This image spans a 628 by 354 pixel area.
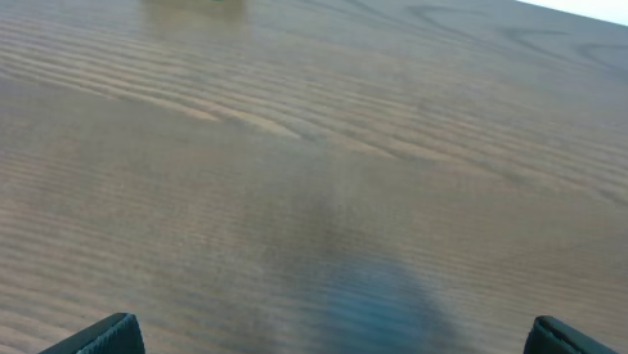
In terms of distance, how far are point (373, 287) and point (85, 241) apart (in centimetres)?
16.3

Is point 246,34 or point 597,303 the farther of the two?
point 246,34

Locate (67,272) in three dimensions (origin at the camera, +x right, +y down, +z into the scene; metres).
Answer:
(-0.128, 0.050, 0.220)

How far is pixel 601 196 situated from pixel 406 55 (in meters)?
0.21

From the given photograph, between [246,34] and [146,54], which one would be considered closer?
[146,54]

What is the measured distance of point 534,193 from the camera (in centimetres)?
30.9

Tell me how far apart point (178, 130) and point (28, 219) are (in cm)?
10.6

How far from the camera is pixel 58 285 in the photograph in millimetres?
215

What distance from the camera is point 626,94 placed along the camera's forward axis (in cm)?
42.9

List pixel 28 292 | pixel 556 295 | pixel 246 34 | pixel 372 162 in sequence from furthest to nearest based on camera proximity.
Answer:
pixel 246 34
pixel 372 162
pixel 556 295
pixel 28 292

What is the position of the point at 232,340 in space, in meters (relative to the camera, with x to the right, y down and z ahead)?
(-0.041, 0.082, 0.209)

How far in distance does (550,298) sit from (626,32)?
18.44 inches

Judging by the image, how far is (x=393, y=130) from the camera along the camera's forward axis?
0.33 metres

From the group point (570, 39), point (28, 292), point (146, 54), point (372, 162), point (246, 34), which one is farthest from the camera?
point (570, 39)

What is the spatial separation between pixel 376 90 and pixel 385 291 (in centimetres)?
19.1

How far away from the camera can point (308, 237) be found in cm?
25.5

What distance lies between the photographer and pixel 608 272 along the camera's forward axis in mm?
270

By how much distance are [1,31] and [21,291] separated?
0.24 metres

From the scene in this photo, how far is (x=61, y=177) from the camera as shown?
0.26m

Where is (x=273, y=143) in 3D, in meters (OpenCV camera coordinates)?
(-0.029, -0.024, 0.305)

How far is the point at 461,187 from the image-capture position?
11.90 inches

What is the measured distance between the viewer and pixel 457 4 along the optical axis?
1.678ft
